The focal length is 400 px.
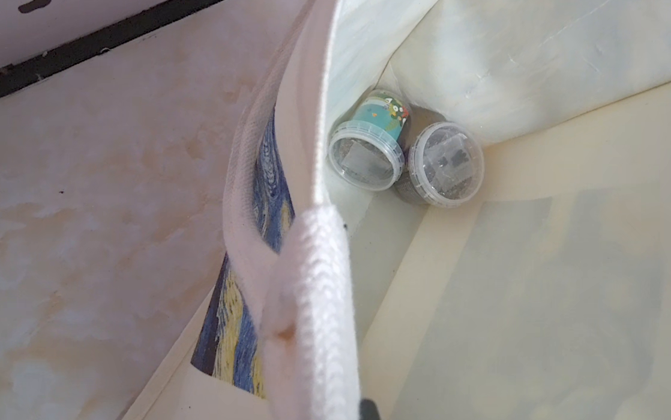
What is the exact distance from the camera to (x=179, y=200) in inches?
13.49

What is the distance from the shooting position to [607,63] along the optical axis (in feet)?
0.873

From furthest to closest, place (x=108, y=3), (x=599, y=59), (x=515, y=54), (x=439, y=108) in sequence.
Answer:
(x=108, y=3), (x=439, y=108), (x=515, y=54), (x=599, y=59)

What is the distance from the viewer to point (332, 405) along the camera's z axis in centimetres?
7.1

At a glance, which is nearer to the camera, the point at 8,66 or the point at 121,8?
the point at 8,66

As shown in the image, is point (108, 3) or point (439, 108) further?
point (108, 3)

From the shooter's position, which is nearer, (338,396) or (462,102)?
(338,396)

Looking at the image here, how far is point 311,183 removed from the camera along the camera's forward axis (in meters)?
0.084

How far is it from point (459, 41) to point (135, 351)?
1.050ft

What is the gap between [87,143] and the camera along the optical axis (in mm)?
337

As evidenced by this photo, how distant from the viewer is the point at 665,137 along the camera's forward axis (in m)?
0.251

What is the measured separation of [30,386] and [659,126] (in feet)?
1.461

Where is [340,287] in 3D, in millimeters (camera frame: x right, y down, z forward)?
(1, 13, 75)

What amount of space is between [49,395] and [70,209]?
0.127 meters

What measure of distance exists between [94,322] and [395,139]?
0.887 feet

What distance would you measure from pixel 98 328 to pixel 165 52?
23.9cm

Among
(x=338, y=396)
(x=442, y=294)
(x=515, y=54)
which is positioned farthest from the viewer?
(x=442, y=294)

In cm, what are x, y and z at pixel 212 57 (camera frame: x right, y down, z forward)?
(-12.1, -14.0, 39.5)

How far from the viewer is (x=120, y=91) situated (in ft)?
1.177

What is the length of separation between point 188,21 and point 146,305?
0.261m

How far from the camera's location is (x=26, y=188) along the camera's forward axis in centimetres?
31.4

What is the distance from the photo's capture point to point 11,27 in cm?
33.7

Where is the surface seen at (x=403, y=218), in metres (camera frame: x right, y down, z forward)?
(0.063, 0.007, 0.374)
